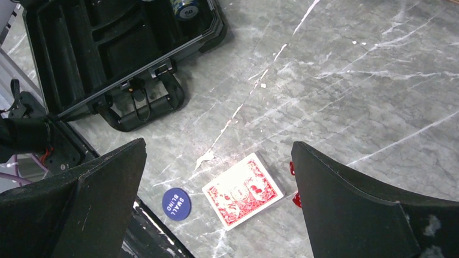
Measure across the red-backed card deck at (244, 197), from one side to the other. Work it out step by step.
Actual size: about 6.5 cm
Opposite edges: (227, 170), (255, 214)
Apparent size = sqrt((255 - 227)^2 + (214 - 170)^2) = 52 px
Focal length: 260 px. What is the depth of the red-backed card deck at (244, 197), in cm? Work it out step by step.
Depth = focal length * actual size / apparent size = 260 * 6.5 / 52 = 32.5 cm
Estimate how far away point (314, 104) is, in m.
0.327
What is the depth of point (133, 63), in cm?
41.3
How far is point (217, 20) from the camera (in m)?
0.323
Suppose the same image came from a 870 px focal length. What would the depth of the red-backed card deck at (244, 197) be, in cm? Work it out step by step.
Depth = focal length * actual size / apparent size = 870 * 6.5 / 52 = 108.8 cm
